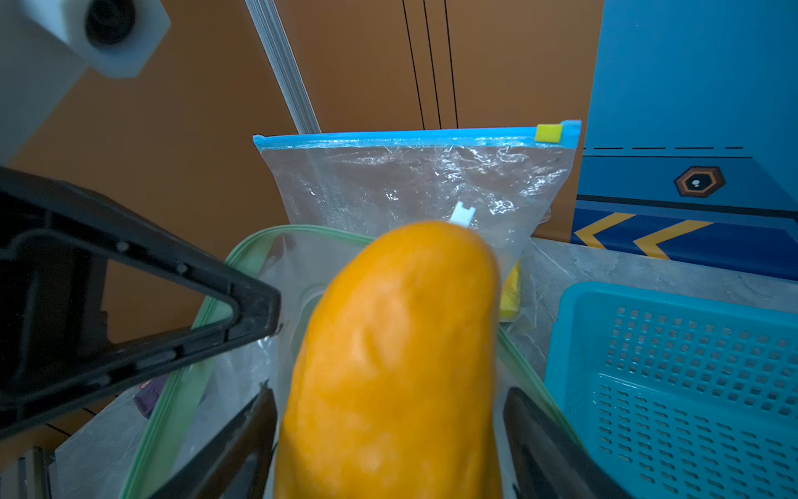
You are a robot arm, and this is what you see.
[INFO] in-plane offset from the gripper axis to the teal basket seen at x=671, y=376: right by 292 millimetres; down by 158 millimetres
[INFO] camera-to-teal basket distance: 291 millimetres
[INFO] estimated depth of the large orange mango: 72 millimetres
